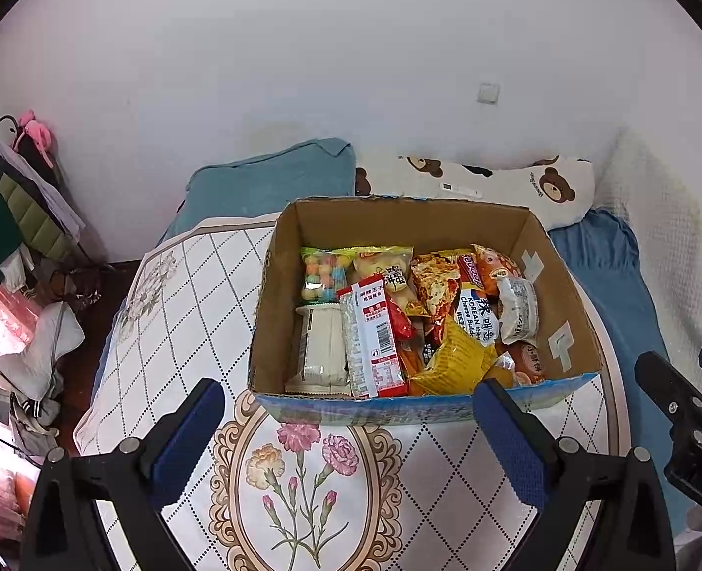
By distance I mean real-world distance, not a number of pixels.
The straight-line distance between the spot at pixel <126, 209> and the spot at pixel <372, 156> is 1.32m.
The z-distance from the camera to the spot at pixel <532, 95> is 0.84m.
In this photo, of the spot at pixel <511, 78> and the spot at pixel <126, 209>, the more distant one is the spot at pixel <126, 209>.
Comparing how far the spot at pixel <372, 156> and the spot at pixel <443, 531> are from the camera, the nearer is the spot at pixel <443, 531>.
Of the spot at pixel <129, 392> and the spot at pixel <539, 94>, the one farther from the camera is the spot at pixel <539, 94>.
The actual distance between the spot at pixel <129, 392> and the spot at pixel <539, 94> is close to 1.43m.
